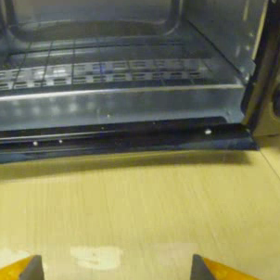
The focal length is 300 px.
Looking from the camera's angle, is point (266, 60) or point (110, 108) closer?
point (266, 60)

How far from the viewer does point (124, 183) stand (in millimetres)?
244

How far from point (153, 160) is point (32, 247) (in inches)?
5.19

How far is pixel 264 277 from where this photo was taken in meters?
0.18

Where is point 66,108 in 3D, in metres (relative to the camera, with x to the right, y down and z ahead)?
(-0.062, -0.031, 0.251)

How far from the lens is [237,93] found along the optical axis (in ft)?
0.88

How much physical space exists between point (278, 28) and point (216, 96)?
9.4 cm

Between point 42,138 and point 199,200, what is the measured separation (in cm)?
13.8

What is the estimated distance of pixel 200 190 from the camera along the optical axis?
24.3cm

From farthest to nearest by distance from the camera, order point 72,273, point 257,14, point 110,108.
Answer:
point 110,108
point 257,14
point 72,273

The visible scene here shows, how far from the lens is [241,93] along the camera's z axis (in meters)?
0.27

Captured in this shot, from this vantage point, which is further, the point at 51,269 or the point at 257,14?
the point at 257,14

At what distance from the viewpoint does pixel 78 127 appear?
244mm

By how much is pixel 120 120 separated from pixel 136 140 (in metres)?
0.03

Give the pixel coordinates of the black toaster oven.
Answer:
(96, 53)

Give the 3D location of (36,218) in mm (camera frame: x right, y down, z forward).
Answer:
(-77, 67, 211)

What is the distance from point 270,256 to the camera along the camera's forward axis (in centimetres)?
19.7

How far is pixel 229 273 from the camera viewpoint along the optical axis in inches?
4.74
